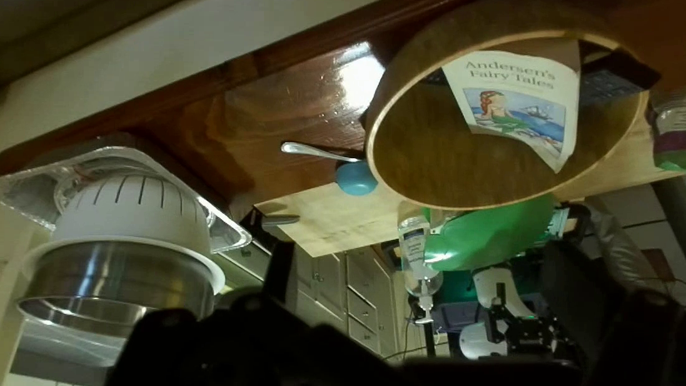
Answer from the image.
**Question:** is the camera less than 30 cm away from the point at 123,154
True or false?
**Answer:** False

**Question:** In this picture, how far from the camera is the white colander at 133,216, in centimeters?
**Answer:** 59.9 cm

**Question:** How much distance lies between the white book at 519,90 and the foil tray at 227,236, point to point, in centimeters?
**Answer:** 52.9 cm

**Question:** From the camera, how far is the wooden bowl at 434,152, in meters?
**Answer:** 0.608 m

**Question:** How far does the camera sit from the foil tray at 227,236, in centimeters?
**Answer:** 78.5 cm

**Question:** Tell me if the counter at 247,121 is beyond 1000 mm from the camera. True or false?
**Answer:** False

